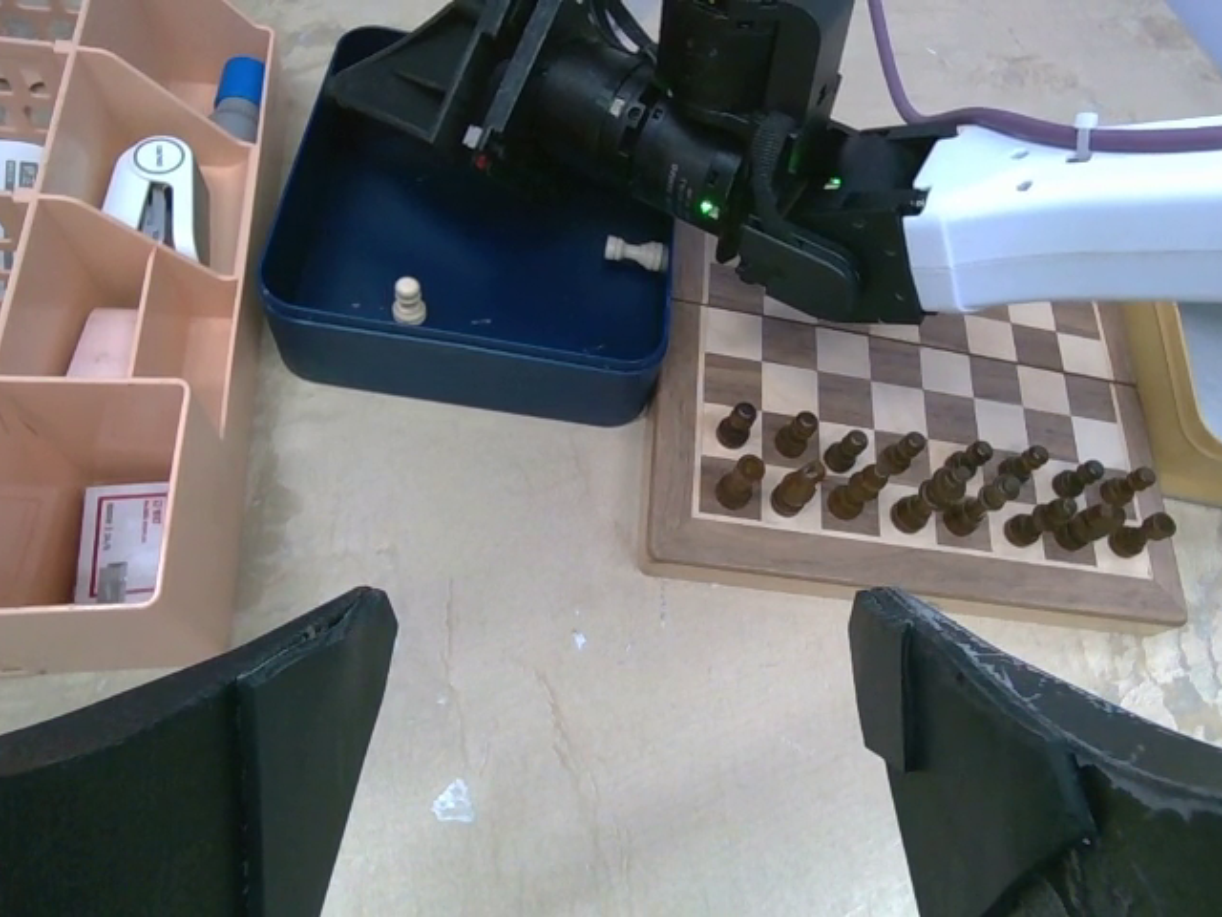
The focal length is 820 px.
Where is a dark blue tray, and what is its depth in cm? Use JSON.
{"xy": [529, 367], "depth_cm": 37.1}
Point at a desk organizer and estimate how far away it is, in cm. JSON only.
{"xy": [52, 75], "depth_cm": 34.9}
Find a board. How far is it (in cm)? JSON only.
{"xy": [1009, 377], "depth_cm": 46.6}
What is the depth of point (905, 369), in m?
0.45
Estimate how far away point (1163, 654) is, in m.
0.44
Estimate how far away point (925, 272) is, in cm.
32.7
